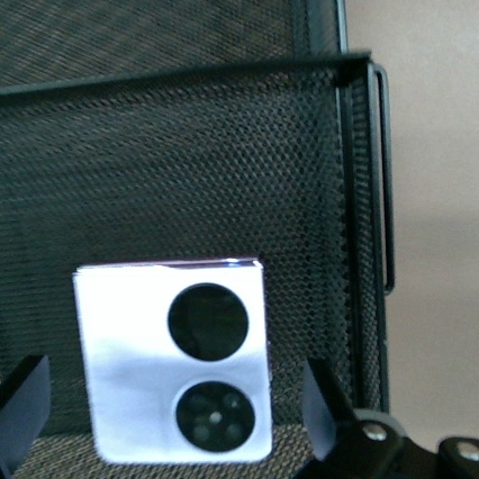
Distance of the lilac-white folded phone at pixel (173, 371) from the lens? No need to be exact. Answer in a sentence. It's about 17 cm away.
